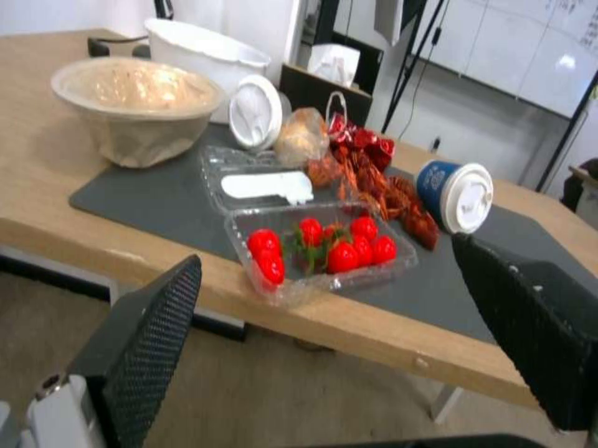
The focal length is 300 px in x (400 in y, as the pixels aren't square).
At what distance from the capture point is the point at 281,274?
0.812 ft

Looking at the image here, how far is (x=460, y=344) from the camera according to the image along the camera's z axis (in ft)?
0.923

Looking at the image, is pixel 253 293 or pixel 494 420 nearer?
pixel 253 293

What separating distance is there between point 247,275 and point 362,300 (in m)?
0.110

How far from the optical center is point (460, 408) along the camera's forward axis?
3.922 ft

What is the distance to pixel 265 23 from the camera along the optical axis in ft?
2.333

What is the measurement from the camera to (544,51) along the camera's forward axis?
2.311 meters

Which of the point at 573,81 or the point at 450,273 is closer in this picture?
the point at 450,273

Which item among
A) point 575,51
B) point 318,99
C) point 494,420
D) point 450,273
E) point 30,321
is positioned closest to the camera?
point 450,273

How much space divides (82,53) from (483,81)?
2692 mm

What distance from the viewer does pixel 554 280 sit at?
0.259 feet

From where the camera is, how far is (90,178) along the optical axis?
0.303m

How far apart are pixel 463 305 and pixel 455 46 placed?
2493 mm

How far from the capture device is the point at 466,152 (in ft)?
9.753

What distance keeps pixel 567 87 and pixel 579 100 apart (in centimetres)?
14.7

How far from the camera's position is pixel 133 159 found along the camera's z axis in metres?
0.327

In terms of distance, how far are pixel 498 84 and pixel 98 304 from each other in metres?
2.869

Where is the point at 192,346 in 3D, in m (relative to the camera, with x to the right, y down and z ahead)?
(-0.385, 0.310, 1.067)

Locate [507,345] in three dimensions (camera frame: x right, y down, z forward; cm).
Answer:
(6.0, 2.5, 8.9)

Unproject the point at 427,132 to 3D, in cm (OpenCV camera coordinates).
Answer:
(120.8, -70.6, 290.8)

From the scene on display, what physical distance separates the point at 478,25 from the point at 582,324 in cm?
277.9

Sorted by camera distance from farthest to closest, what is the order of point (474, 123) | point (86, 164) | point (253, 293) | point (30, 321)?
point (474, 123) > point (30, 321) > point (86, 164) > point (253, 293)

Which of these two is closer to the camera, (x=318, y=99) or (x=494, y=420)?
(x=318, y=99)
